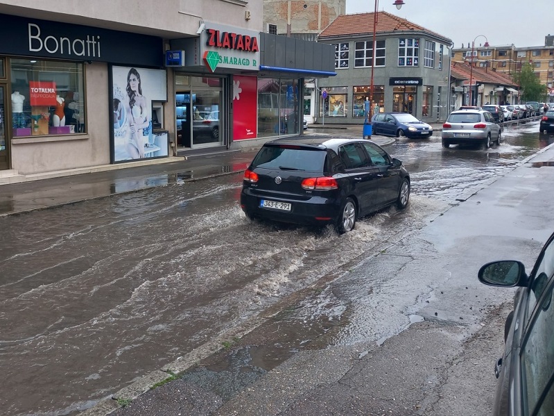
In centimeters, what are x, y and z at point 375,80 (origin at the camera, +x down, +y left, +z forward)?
(-1029, -794, 4890)

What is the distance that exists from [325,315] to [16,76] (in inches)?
472

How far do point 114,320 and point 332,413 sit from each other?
284 cm

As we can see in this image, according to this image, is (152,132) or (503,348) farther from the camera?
(152,132)

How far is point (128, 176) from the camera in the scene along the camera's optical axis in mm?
16268

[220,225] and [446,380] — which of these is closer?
[446,380]

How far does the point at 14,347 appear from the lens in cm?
546

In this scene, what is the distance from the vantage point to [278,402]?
4344 mm

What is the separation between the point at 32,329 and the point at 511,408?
487 cm

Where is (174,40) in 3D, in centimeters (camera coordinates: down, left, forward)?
(-534, 328, 1938)

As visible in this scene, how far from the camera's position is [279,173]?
9656 mm

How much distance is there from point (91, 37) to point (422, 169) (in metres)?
10.5

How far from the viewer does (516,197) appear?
13247 millimetres

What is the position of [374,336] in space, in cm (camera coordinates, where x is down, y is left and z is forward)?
(119, -90, 561)

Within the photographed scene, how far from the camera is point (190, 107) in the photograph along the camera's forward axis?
21720 millimetres

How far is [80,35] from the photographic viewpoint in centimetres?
1625

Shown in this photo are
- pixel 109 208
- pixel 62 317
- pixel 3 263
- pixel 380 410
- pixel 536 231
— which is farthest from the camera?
pixel 109 208

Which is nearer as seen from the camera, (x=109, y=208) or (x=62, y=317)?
(x=62, y=317)

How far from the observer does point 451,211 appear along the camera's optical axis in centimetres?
1154

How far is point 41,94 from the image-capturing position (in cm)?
1569

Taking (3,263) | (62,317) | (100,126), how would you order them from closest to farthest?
(62,317)
(3,263)
(100,126)

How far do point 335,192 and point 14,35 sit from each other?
31.6 feet

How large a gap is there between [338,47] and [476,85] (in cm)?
2276
